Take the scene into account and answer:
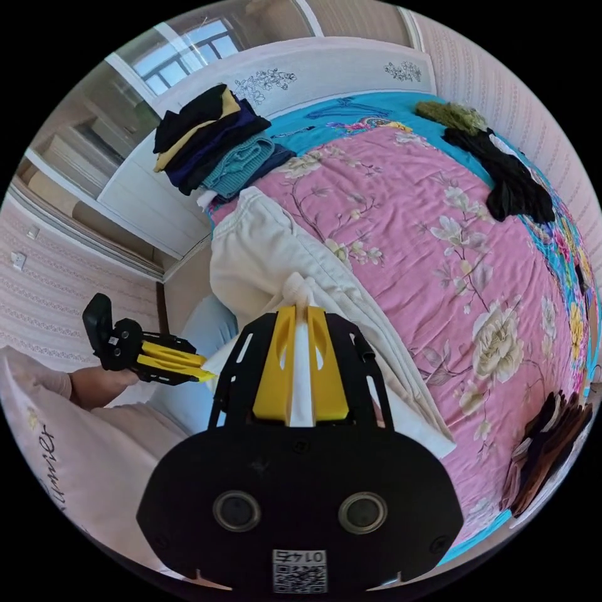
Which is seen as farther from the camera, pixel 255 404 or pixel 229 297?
pixel 229 297

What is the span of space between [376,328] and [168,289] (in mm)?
1893

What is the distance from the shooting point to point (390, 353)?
0.987ft

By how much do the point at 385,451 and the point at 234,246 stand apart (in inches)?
17.48

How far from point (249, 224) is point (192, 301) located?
4.207 feet

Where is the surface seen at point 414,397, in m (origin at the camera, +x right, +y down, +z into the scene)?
(0.231, 0.183, 0.281)

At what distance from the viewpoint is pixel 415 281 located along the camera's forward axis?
33.9cm

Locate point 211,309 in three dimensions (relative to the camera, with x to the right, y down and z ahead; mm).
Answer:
(-248, 9, 462)

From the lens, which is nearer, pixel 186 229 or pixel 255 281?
pixel 255 281

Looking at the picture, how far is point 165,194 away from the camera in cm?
90.6

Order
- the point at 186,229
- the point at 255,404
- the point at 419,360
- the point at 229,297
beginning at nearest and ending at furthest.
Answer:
the point at 255,404 → the point at 419,360 → the point at 229,297 → the point at 186,229

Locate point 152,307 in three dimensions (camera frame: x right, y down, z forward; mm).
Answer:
(-1356, 11, 1283)

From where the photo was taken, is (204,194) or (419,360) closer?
(419,360)

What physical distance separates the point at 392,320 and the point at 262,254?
30.7 cm

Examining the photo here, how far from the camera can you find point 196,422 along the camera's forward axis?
13.29 inches

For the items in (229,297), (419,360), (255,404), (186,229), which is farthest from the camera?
(186,229)

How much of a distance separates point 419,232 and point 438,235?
5.6 cm

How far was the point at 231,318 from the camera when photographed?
1.529ft

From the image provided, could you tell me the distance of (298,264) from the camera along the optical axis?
1.106 feet

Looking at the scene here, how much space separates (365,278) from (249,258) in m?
0.26

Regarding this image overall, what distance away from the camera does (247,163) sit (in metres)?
0.46

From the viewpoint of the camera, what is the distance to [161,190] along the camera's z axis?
34.06 inches

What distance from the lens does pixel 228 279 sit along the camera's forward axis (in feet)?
1.29
